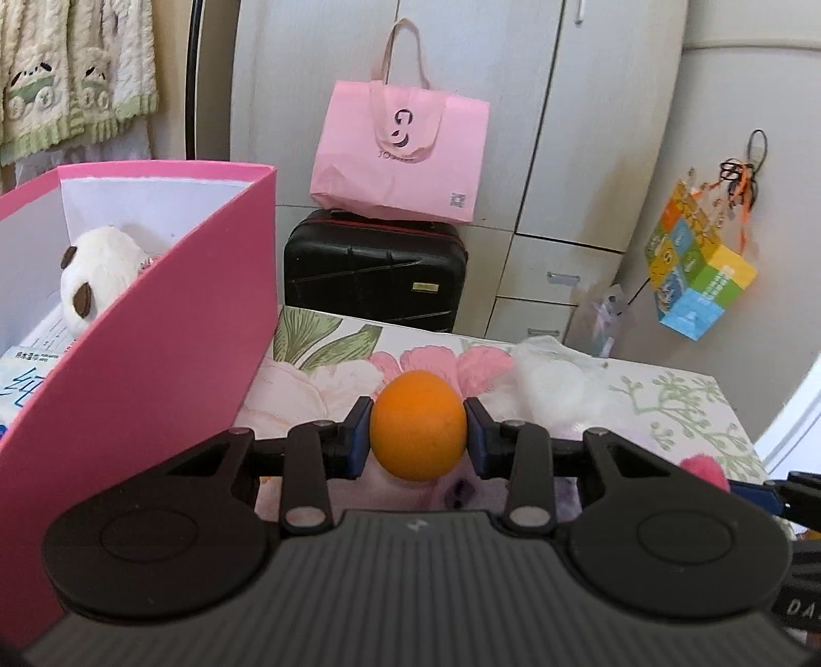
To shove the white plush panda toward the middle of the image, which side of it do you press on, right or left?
left
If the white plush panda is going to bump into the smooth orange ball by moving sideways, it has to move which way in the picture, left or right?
right
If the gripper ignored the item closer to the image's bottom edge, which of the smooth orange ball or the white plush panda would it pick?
the white plush panda
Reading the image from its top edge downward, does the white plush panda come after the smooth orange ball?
no
